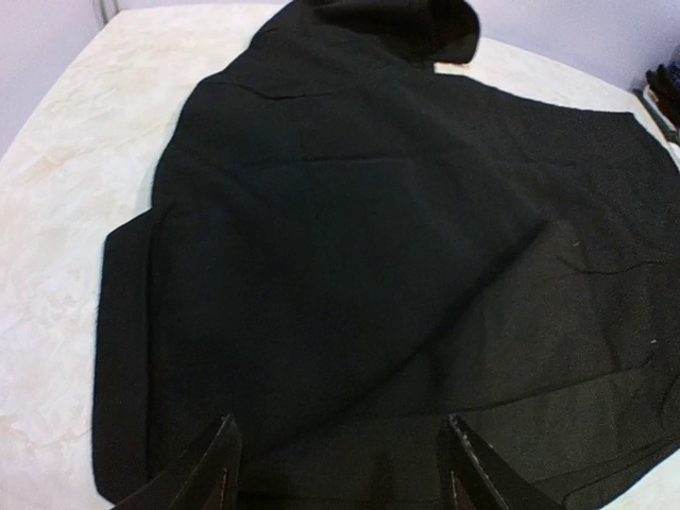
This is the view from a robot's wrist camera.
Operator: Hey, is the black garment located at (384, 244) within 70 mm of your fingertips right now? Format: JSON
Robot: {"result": false}
